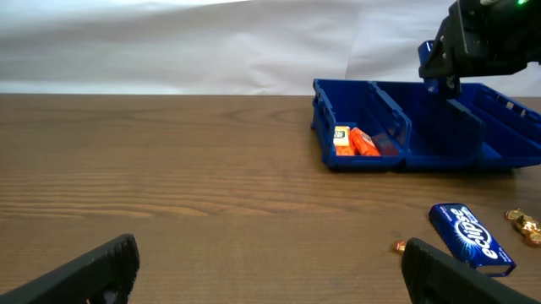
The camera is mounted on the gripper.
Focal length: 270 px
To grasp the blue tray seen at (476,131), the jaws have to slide right.
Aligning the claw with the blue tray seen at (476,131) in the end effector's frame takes 261 millimeters to the right and 60 millimeters down.
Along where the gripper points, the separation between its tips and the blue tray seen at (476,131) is 279 millimeters.
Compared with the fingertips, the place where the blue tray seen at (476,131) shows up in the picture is higher.
